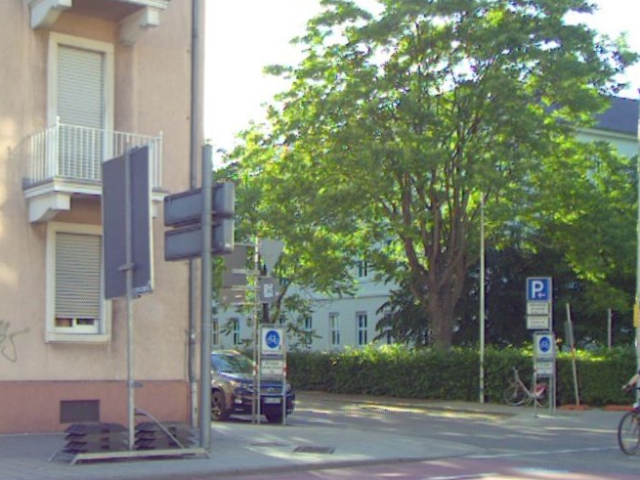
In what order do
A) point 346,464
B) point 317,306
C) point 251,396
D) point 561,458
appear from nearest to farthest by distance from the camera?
1. point 346,464
2. point 561,458
3. point 251,396
4. point 317,306

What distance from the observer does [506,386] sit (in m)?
30.7

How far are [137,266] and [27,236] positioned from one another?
4432mm

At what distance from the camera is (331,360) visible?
1470 inches

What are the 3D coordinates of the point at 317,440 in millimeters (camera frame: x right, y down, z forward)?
(-53, 3113, 15815)

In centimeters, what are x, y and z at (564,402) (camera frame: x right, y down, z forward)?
(652, 436, 2865)

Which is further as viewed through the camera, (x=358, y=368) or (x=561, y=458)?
(x=358, y=368)

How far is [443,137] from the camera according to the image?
114ft

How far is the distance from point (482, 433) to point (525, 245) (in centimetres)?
2299

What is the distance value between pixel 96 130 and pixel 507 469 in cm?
984

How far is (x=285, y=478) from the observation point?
1096 centimetres

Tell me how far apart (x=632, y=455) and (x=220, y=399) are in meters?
10.2

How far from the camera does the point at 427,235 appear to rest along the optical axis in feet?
115

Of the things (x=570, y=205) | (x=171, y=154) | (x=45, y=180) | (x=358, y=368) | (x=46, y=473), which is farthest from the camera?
(x=358, y=368)

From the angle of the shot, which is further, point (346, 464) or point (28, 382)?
point (28, 382)

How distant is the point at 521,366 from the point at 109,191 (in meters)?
19.4

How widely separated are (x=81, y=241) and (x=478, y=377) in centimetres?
1741

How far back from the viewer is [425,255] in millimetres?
34786

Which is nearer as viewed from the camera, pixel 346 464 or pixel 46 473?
pixel 46 473

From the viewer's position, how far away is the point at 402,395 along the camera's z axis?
32.1 m

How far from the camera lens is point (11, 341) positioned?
1651 cm

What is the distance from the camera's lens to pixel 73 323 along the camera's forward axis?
17.7m

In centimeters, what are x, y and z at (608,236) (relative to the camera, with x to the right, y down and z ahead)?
(845, 0, 3251)
